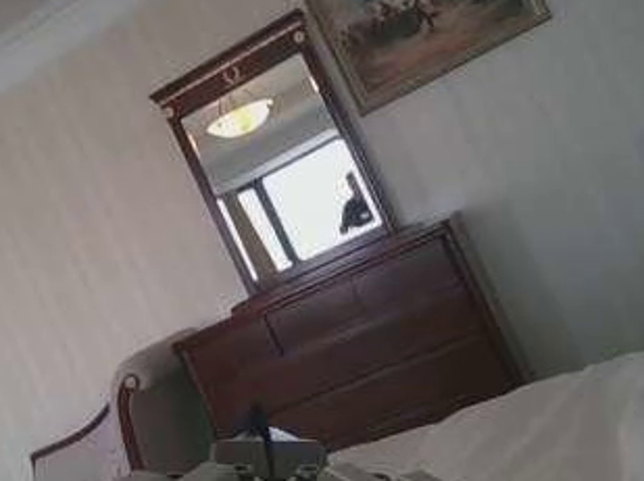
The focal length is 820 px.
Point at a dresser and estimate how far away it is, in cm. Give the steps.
Position in the image: (380, 342)
Endpoints: (209, 412), (482, 298)
Apparent span = √((482 − 209)² + (412 − 298)²) = 296 px
Real span ≈ 112.8 cm
Depth = focal length × real span ÷ apparent span = 820 × 112.8 ÷ 296 = 312.5 cm
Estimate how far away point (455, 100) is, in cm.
323.9
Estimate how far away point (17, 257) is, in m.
3.990
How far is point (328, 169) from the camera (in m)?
3.420
